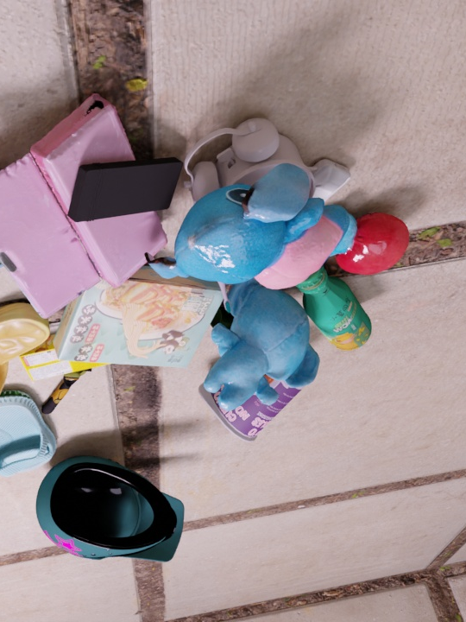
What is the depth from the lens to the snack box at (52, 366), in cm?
111.6
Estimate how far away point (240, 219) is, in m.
0.790
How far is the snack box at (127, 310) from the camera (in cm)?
103.2
